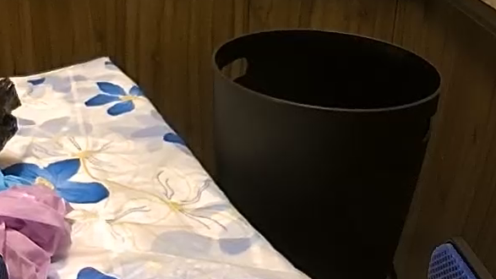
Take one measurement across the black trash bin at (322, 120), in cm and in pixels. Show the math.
True size ~ 19.2 cm
Edge pixels: (215, 139), (412, 195)
Size in pixels = sqrt((412 - 215)**2 + (195 - 139)**2) = 205 px
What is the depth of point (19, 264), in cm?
29.4
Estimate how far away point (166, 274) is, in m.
0.32
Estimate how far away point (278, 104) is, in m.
0.39
